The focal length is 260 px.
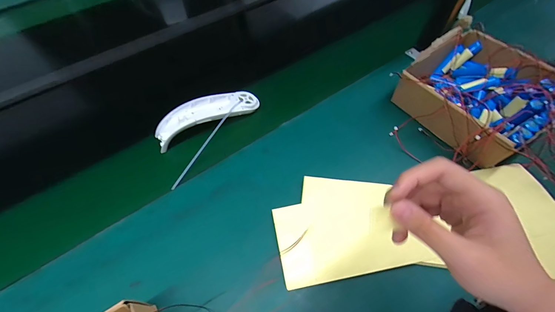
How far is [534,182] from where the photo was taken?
1.290ft

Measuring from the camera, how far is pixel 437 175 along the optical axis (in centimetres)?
18.9

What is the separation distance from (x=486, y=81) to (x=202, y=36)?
3.781 feet

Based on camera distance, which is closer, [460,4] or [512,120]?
[512,120]

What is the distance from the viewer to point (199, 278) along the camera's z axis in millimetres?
357

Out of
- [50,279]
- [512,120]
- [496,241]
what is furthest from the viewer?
[512,120]

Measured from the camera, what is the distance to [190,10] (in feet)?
4.545

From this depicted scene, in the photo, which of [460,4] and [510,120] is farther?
[460,4]

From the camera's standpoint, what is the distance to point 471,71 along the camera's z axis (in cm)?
49.9

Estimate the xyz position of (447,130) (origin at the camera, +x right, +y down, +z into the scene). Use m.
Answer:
(0.272, -0.040, 0.418)

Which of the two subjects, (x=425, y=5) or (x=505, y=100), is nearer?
(x=505, y=100)

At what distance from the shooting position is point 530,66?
1.465ft

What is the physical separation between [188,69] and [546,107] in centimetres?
128.6

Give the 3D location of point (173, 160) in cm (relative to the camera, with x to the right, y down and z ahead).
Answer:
(-18.7, 0.8, 47.2)

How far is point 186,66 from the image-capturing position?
1.285 m

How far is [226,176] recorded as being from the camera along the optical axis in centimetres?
43.3

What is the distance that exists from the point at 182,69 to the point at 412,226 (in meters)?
1.314

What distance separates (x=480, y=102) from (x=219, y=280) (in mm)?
484

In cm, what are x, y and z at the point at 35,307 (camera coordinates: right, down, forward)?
(-32.4, 20.3, 35.0)

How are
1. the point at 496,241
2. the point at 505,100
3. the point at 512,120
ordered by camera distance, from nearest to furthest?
the point at 496,241 → the point at 512,120 → the point at 505,100

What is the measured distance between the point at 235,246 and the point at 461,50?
21.23 inches

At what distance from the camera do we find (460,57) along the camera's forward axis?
50.8 centimetres

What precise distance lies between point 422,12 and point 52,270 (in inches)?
30.96
